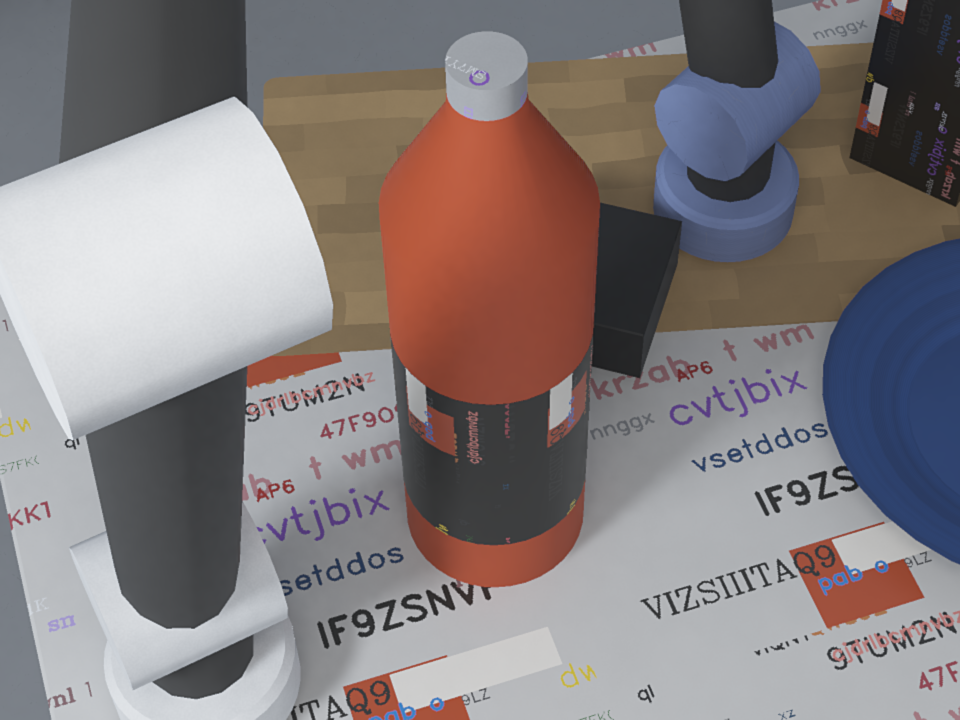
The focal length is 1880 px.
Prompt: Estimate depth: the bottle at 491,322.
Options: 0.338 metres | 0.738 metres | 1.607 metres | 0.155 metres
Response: 0.738 metres

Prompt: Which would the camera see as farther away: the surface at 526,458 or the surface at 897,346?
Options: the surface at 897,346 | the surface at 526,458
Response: the surface at 897,346

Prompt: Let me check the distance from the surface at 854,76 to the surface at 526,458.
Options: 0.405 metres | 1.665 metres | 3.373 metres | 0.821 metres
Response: 0.405 metres

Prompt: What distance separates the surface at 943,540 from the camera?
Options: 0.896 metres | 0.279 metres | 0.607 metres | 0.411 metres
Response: 0.896 metres

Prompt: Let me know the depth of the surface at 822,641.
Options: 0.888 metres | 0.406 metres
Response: 0.888 metres

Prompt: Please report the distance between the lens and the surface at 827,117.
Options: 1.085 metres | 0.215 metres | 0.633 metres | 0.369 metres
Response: 1.085 metres

